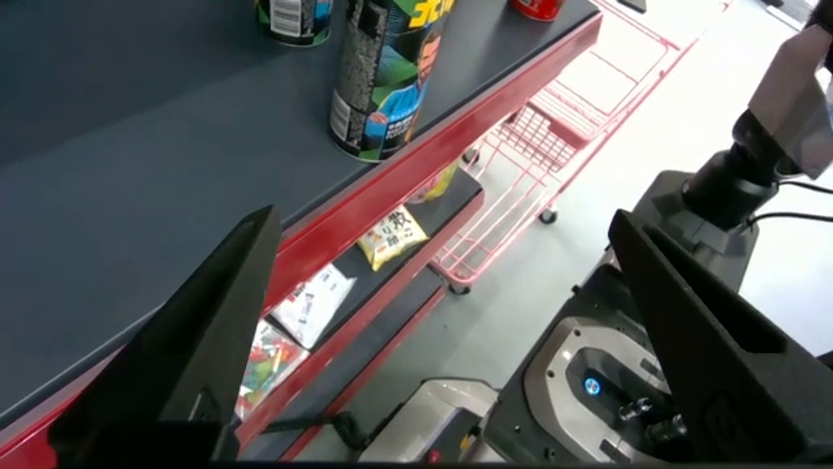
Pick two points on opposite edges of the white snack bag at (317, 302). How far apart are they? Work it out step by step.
True span ≈ 12.4 cm
Opposite edges: (288, 332), (344, 276)
Apparent span = √((344 − 288)² + (332 − 276)²) = 79 px
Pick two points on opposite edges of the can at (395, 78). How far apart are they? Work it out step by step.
True span ≈ 6.0 cm
Opposite edges: (339, 69), (428, 84)
Apparent span = √((428 − 339)² + (84 − 69)²) = 90 px
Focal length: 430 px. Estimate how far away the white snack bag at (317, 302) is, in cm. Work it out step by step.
Depth = focal length × true span ÷ apparent span = 430 × 12.4 ÷ 79 = 67.5 cm
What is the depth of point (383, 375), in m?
1.184
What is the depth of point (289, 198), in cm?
29.2
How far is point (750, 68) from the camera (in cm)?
242.8
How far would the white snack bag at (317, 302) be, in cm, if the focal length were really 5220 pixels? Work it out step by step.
Depth = focal length × true span ÷ apparent span = 5220 × 12.4 ÷ 79 = 819.3 cm
